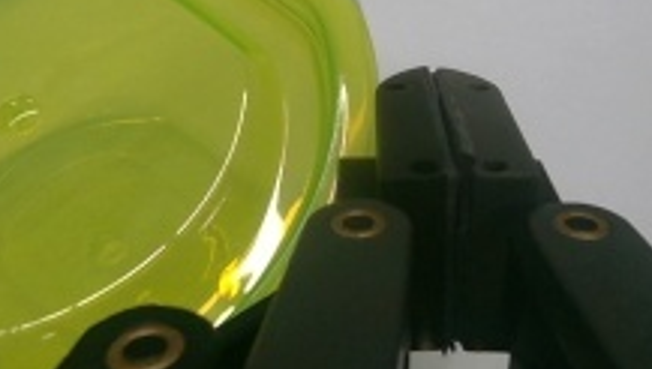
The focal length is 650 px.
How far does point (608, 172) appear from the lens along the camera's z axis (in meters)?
0.17

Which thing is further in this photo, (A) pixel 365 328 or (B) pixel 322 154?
(B) pixel 322 154

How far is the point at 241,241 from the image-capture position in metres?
0.14

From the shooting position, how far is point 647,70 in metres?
0.19

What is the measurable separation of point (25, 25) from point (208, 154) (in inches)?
2.47

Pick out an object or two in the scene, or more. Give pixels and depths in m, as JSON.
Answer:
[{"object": "green tub", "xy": [7, 172], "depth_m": 0.151}]

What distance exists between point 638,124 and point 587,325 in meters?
0.14

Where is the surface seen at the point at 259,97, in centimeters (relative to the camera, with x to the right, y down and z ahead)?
(-1.6, -2.2, 16.8)

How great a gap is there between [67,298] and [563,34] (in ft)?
0.49

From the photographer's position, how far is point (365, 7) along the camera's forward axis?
0.19 meters

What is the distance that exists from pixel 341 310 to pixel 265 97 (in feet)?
0.36

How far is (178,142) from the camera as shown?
0.530 feet

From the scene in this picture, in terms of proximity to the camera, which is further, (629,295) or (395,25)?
(395,25)

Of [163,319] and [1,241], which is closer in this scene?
[163,319]

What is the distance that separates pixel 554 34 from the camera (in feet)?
0.62

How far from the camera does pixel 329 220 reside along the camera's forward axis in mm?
80

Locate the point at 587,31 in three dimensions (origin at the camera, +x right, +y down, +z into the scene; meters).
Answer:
(0.080, -0.047, 0.191)

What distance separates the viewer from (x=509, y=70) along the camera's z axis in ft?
0.60
